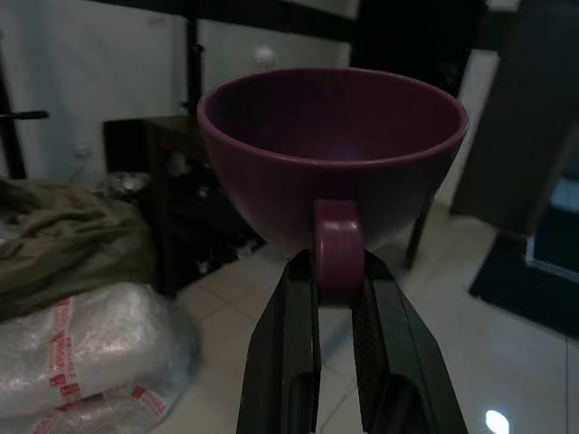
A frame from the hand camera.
how far between the maroon cup at x=334, y=154 and the surface at x=128, y=279
[millimetres]
Answer: 1010
Which is closer to the camera if you compare the surface at x=187, y=376 and the maroon cup at x=334, y=154?
Answer: maroon cup at x=334, y=154
How far does the camera sit from the surface at x=327, y=79? [millimetres]
Answer: 169
How far is the surface at x=268, y=96 from me, looking through this camera? [millimetres]
Answer: 169
